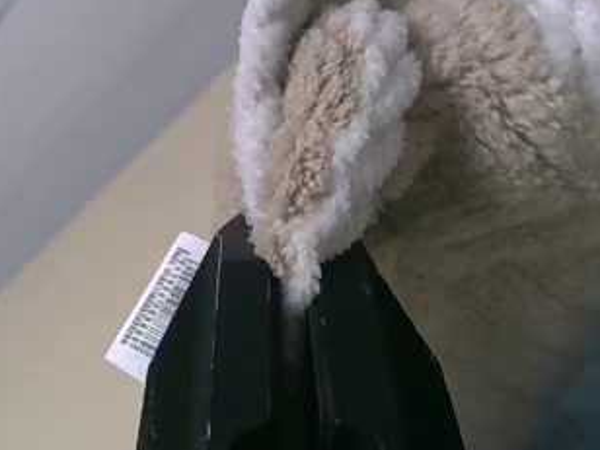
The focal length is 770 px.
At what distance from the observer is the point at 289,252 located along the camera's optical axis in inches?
4.04

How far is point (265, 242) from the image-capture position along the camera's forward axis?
105 millimetres

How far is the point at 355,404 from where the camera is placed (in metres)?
0.08

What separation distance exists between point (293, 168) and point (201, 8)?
0.88m

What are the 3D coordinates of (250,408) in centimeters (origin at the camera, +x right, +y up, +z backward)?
(-0.5, -1.9, -8.1)

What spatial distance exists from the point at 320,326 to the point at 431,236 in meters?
0.05

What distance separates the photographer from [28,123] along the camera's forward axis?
1012 millimetres

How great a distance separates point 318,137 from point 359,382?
0.04 metres

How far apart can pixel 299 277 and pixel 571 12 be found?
6.1 cm

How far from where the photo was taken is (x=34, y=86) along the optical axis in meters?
0.98

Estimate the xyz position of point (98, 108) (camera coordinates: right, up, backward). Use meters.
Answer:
(-0.273, 0.158, -1.004)

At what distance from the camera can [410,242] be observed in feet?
0.45

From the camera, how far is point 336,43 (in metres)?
0.11

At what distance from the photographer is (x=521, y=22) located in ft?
0.39

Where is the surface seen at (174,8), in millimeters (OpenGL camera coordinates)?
(-157, 271, -930)

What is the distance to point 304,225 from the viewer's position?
10.3 cm

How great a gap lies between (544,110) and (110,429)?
443 mm
